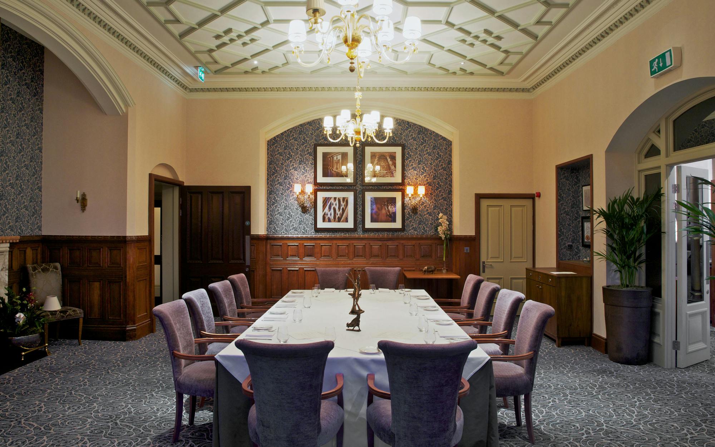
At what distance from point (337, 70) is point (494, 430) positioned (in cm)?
584

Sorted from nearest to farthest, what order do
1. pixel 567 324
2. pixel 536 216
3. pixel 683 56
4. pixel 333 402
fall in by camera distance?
pixel 333 402
pixel 683 56
pixel 567 324
pixel 536 216

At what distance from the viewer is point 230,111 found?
734 cm

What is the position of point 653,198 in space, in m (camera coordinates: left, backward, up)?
(-3.27, -4.61, 0.28)

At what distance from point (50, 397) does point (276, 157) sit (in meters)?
4.87

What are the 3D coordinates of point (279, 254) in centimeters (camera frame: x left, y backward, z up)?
(139, -739, -55)

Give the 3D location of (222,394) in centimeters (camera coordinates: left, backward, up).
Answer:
(84, -258, -106)

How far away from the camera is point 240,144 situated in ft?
24.0

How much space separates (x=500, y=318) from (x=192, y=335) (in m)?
2.62

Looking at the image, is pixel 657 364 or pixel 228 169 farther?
pixel 228 169

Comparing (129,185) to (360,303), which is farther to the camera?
(129,185)

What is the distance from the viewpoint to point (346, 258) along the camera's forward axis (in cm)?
743

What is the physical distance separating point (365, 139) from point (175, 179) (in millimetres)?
3316

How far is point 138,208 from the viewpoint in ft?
19.1

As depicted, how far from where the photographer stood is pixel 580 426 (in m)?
3.30

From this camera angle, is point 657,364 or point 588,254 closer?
point 657,364

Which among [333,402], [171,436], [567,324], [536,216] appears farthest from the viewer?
[536,216]

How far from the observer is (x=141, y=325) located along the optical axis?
19.2 feet

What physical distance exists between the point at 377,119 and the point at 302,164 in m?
2.88

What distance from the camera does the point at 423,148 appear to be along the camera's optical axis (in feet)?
24.9

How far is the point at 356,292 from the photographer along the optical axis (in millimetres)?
3539

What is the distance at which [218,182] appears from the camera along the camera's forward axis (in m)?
7.32

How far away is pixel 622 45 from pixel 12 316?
7.71m
